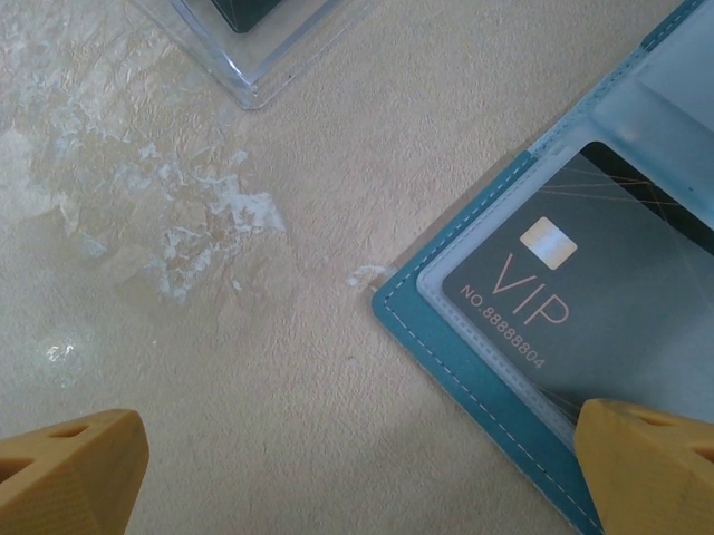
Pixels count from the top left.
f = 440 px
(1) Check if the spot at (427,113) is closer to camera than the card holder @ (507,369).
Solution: no
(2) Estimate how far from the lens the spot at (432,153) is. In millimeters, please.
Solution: 123 mm
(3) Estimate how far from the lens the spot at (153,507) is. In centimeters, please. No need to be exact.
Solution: 12 cm
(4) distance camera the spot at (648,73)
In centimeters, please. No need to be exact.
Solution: 11 cm
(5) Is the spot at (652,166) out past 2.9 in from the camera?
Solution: yes
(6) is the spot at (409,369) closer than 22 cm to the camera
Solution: yes
